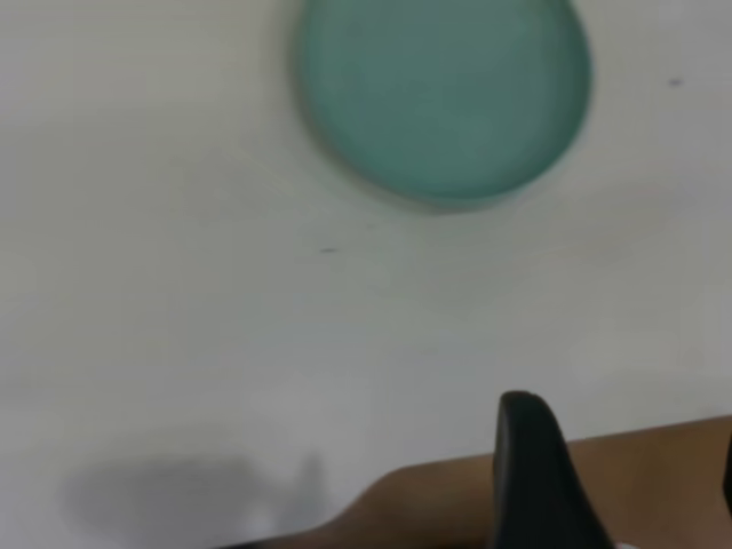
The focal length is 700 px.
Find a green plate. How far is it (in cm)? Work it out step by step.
Position in the image: (445, 98)
Opposite edges: (300, 104), (588, 104)
Apparent span = 588 − 300 = 288 px
True span ≈ 19.7 cm
Distance = focal length × true span ÷ apparent span = 700 × 19.7 ÷ 288 = 47.9 cm
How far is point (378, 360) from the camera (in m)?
0.417
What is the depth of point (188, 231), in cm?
41.1
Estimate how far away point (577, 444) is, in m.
0.435
